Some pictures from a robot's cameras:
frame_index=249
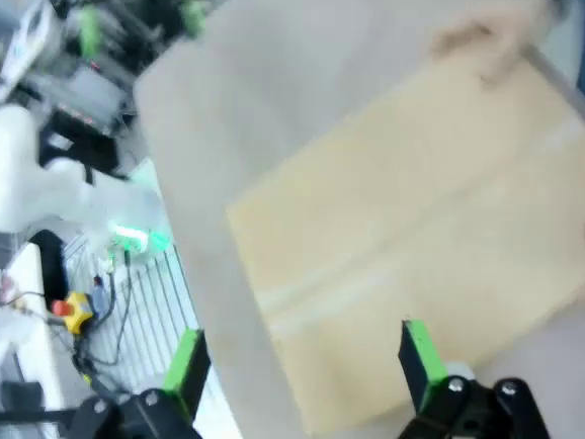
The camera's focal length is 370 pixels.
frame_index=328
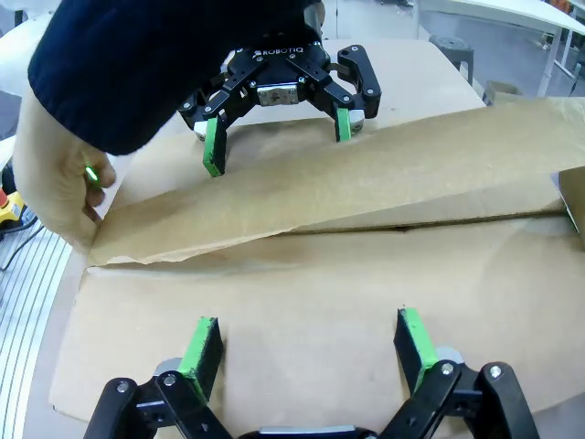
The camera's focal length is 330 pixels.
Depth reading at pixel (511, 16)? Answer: 40.2 inches.
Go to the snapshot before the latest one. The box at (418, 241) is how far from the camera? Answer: 11.3 inches.
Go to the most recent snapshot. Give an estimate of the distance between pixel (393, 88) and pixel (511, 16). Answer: 46.0 inches.
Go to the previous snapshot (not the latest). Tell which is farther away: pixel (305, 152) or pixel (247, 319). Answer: Pixel (247, 319).
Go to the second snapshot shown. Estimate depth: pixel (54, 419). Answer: 8.6 inches.
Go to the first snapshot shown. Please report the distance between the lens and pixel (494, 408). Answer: 3.3 inches.
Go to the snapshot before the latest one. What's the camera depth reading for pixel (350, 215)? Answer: 12.6 inches.
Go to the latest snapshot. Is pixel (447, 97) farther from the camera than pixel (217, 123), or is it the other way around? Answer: Pixel (447, 97).
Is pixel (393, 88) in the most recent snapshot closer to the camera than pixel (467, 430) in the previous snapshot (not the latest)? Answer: No.
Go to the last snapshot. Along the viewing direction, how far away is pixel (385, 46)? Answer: 24.5 inches.
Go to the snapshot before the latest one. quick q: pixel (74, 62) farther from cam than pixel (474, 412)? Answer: Yes.
